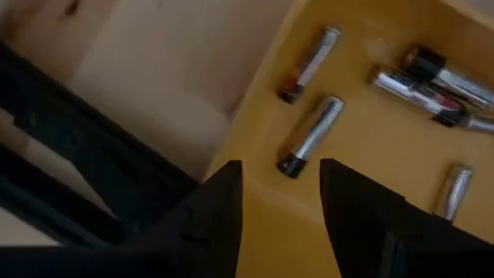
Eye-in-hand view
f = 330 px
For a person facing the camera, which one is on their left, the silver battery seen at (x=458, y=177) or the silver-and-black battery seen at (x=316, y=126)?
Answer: The silver battery.
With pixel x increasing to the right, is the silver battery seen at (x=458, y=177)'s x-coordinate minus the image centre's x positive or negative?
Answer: Positive.
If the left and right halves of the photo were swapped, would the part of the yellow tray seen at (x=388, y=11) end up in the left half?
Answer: Yes.
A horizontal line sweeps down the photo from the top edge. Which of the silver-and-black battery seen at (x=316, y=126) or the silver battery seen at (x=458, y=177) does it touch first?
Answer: The silver-and-black battery.
